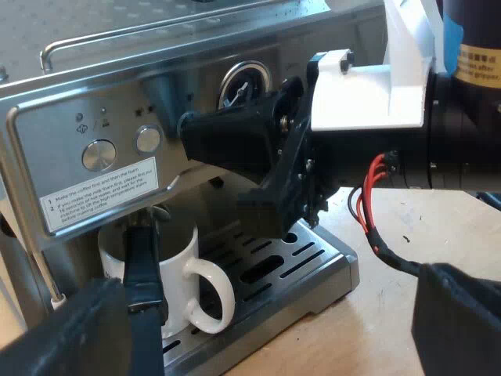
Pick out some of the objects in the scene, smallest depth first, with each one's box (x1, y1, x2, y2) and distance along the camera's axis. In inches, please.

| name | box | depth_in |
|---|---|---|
| silver espresso machine | [0, 0, 386, 374] | 9.6 |
| white mug | [98, 207, 235, 338] | 14.9 |

